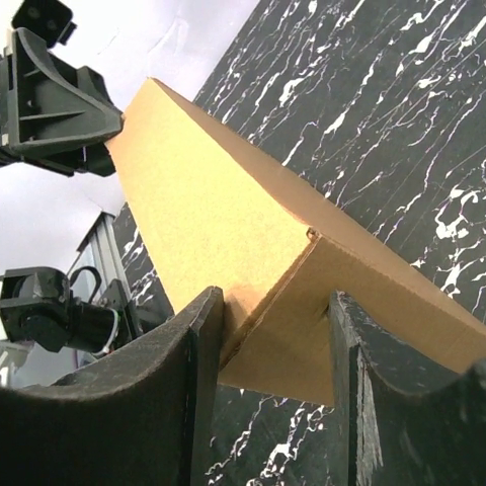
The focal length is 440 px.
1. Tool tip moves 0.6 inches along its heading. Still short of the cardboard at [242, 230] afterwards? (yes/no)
Yes.
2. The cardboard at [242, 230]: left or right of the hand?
With respect to the fingers, the cardboard at [242, 230] is located on the left.
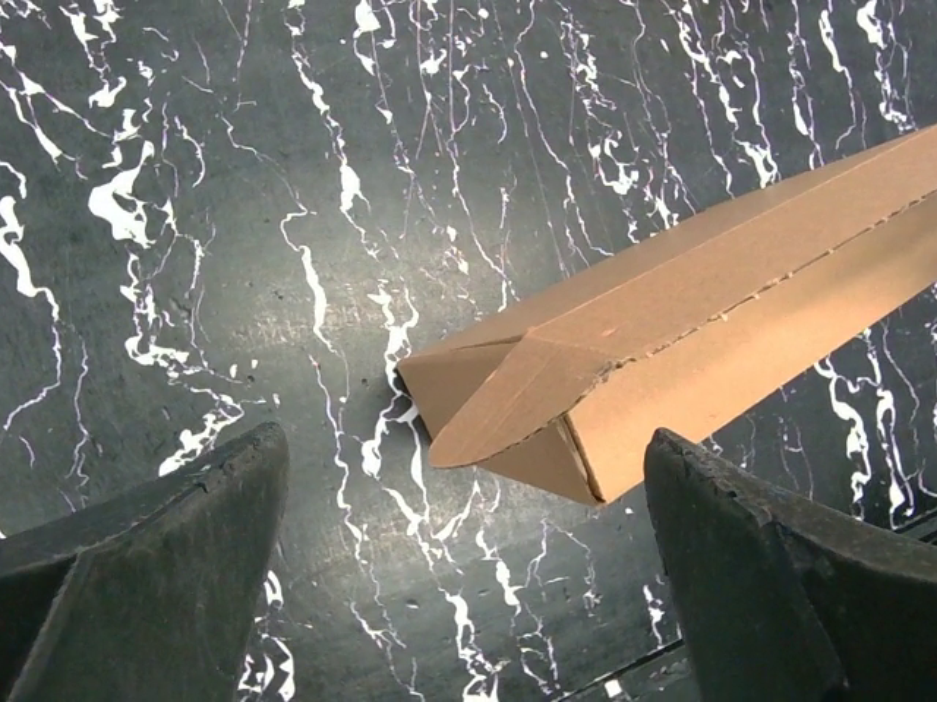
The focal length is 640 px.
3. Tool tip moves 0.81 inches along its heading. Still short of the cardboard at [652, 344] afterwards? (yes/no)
Yes.
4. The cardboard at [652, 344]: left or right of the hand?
With respect to the fingers, the cardboard at [652, 344] is located on the right.
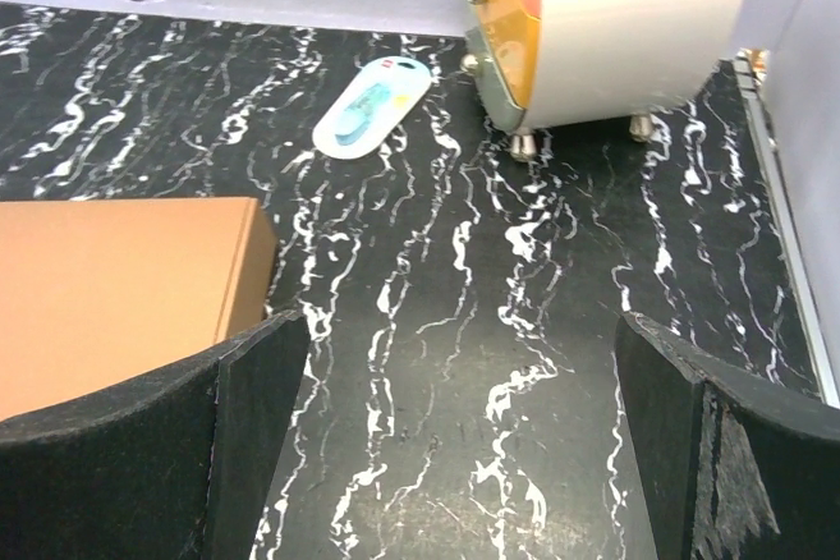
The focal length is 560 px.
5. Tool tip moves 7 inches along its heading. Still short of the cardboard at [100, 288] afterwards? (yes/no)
No.
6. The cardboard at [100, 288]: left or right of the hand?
With respect to the fingers, the cardboard at [100, 288] is located on the left.
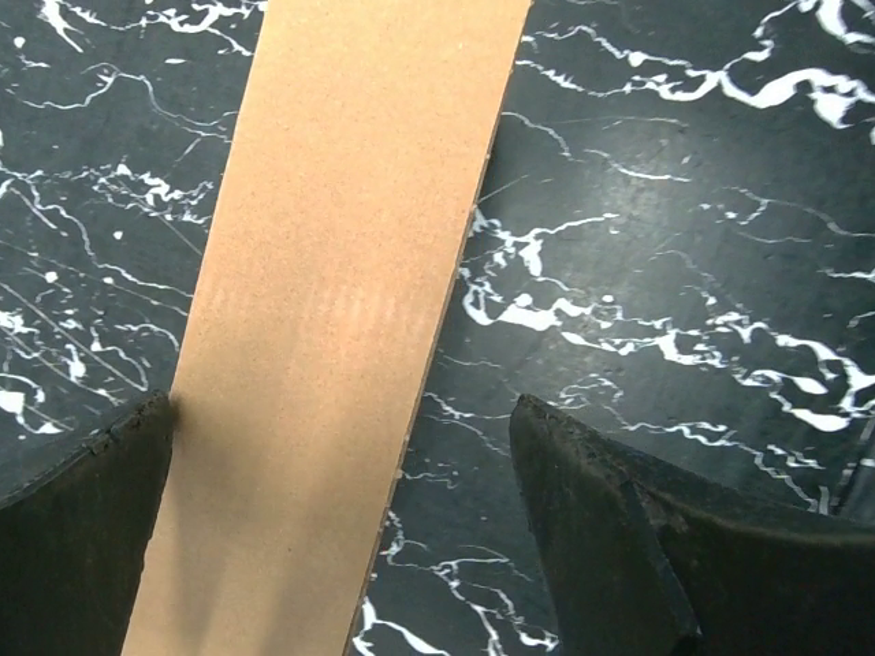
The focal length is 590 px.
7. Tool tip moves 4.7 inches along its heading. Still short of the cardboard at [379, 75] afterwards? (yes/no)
No.
